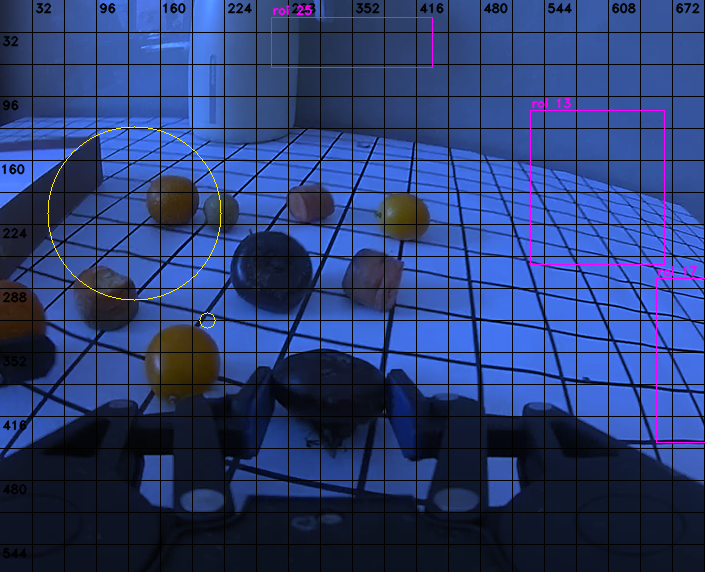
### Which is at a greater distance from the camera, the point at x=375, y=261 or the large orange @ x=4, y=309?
the point at x=375, y=261

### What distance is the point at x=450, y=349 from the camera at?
8.4 in

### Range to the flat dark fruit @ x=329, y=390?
5.0 in

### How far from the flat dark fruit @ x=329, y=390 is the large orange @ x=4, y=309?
5.6 in

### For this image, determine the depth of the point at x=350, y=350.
8.1 in

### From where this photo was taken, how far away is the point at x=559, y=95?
18.9 in

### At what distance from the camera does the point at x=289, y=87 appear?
18.0 in

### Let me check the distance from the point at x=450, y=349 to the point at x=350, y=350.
2.0 in

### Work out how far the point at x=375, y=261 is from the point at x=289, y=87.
13.0 in

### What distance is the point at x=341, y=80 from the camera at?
20.6 in

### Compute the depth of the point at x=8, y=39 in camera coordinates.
20.6 in

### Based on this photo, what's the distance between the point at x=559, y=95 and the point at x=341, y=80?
11.6 in

